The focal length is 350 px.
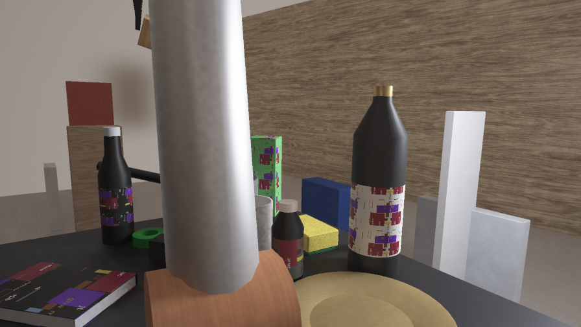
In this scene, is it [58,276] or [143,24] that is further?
[58,276]

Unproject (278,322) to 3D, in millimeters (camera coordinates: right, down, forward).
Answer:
(-8, 109, 241)

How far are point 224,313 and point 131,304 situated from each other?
13.04 inches

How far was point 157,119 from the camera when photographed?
25.2 centimetres

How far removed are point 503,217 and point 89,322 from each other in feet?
5.67

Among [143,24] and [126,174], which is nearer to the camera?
[143,24]

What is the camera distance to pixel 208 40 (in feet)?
0.78

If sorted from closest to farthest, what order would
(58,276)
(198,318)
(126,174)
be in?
(198,318)
(58,276)
(126,174)

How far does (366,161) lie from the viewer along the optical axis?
0.55 metres

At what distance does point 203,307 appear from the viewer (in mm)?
226

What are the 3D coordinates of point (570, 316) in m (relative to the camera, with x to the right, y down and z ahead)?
(1.481, 0.812, 1.850)

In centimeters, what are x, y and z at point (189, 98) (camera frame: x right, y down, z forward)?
(-6.8, -4.4, 23.5)

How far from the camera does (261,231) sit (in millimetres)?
605

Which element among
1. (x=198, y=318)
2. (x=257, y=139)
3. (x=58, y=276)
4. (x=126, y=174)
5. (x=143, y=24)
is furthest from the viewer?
(x=257, y=139)

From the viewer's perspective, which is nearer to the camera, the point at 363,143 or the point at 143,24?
the point at 143,24

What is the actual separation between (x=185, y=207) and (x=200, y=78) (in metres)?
0.09

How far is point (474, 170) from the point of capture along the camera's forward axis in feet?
5.60

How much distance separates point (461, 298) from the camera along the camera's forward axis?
518 millimetres

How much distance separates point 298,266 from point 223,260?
32.2cm

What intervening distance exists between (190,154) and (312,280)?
368 mm

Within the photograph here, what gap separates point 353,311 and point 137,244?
1.440ft

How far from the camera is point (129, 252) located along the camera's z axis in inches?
25.90

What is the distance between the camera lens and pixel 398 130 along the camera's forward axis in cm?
53.8
